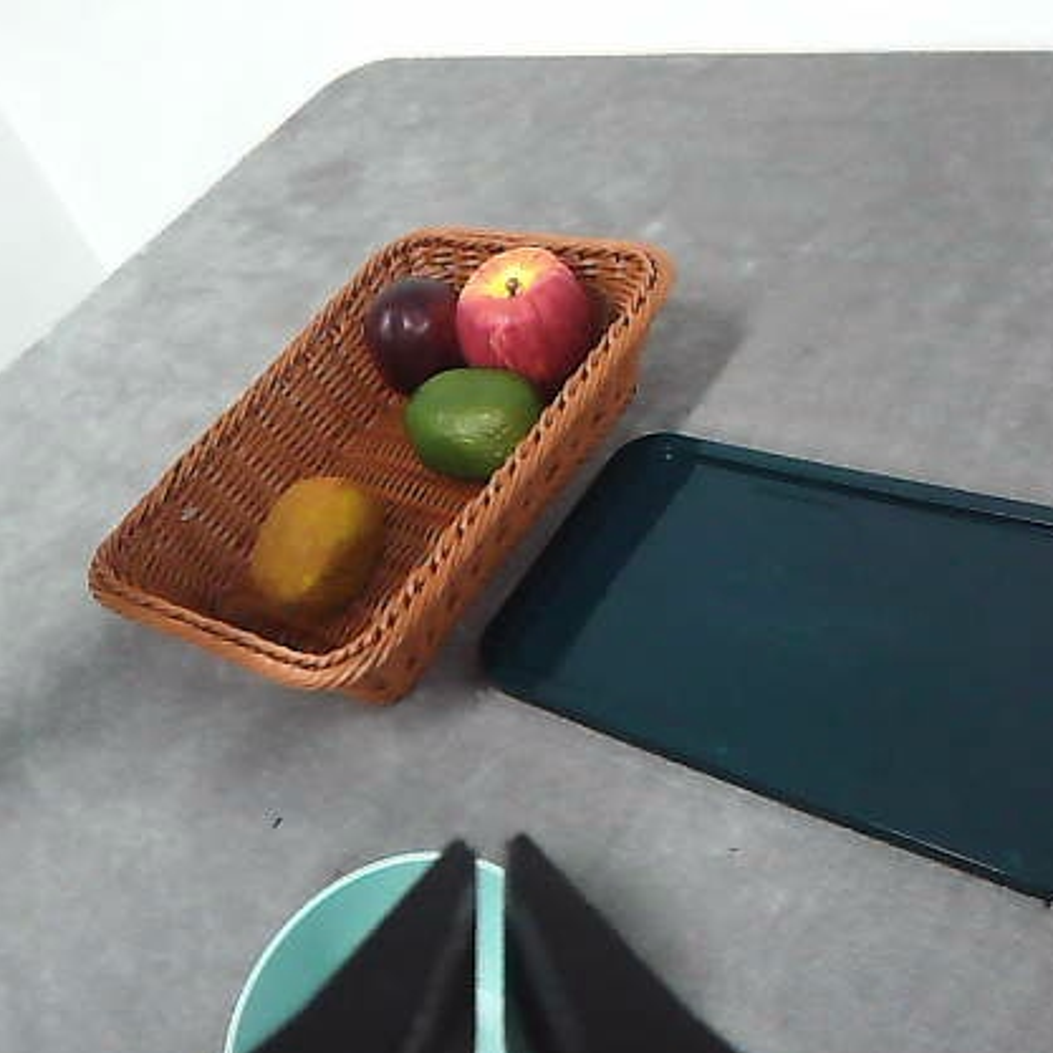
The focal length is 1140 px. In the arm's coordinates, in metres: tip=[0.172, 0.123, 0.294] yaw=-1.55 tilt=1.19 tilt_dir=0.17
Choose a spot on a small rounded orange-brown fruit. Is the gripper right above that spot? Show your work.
Small rounded orange-brown fruit: pixel (319, 541)
Where the gripper would land: below the picture
Error right in the picture ≈ -0.157 m
Error up in the picture ≈ 0.326 m
Picture right, in the arm's axes = (cos(yaw), sin(yaw)) = (cos(-1.55), sin(-1.55)) = (0.021, -1.000)
Picture up, in the arm's axes = (-sin(yaw), cos(yaw)) = (1.000, 0.021)
Move = error right * picture right + error up * picture up = -0.157 * (0.021, -1.000) + 0.326 * (1.000, 0.021) = (0.323, 0.164) m
Target = tip + move = (0.172, 0.123) + (0.323, 0.164) = (0.495, 0.287) m
Length of the move = sqrt(0.323^2 + 0.164^2) = 0.362 m
Lined up (within 0.02 m)? 0.362 >= 0.02, so no
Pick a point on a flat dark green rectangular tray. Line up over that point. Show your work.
Flat dark green rectangular tray: pixel (864, 652)
Where the gripper would land: below the picture
Error right in the picture ≈ 0.063 m
Error up in the picture ≈ 0.241 m
Picture right, in the arm's axes = (cos(yaw), sin(yaw)) = (cos(-1.55), sin(-1.55)) = (0.021, -1.000)
Picture up, in the arm's axes = (-sin(yaw), cos(yaw)) = (1.000, 0.021)
Move = error right * picture right + error up * picture up = 0.063 * (0.021, -1.000) + 0.241 * (1.000, 0.021) = (0.242, -0.058) m
Target = tip + move = (0.172, 0.123) + (0.242, -0.058) = (0.414, 0.065) m
Length of the move = sqrt(0.242^2 + (-0.058)^2) = 0.249 m
Lined up already (within 0.02 m)? 0.249 >= 0.02, so no
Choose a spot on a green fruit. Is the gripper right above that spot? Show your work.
Green fruit: pixel (473, 420)
Where the gripper would land: below the picture
Error right in the picture ≈ -0.079 m
Error up in the picture ≈ 0.377 m
Picture right, in the arm's axes = (cos(yaw), sin(yaw)) = (cos(-1.55), sin(-1.55)) = (0.021, -1.000)
Picture up, in the arm's axes = (-sin(yaw), cos(yaw)) = (1.000, 0.021)
Move = error right * picture right + error up * picture up = -0.079 * (0.021, -1.000) + 0.377 * (1.000, 0.021) = (0.375, 0.087) m
Target = tip + move = (0.172, 0.123) + (0.375, 0.087) = (0.547, 0.210) m
Length of the move = sqrt(0.375^2 + 0.087^2) = 0.385 m
Lined up (within 0.02 m)? 0.385 >= 0.02, so no
